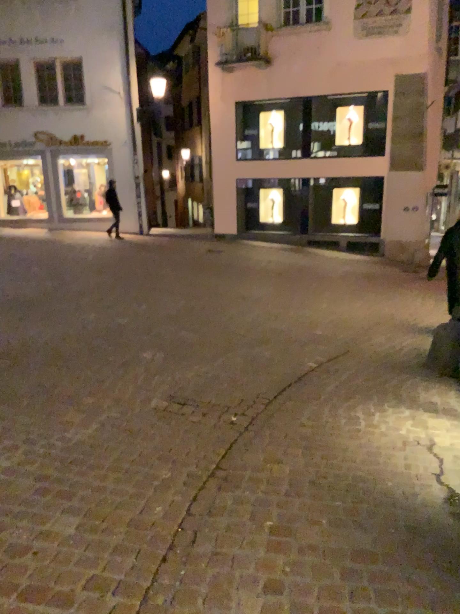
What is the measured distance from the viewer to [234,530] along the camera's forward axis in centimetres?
212

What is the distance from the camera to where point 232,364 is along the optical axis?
14.5 feet

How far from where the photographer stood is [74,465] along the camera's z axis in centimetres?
258

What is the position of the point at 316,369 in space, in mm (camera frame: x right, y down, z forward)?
(752, 595, 4430)

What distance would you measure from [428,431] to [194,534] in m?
1.70

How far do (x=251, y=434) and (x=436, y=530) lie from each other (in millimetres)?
1223

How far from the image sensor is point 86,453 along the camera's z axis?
8.90ft

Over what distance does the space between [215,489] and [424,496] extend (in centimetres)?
96

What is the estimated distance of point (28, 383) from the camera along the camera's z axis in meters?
3.69

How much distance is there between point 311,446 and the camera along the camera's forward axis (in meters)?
2.91

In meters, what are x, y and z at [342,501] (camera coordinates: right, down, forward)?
(0.51, 0.91, 2.32)

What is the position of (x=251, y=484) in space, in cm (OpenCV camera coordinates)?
(11, 89, 248)

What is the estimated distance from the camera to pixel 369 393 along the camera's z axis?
3828 mm

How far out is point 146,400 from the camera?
3.51 m

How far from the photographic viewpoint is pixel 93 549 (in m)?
1.97

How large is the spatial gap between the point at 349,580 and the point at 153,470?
1132mm

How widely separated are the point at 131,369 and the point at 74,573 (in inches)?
91.5
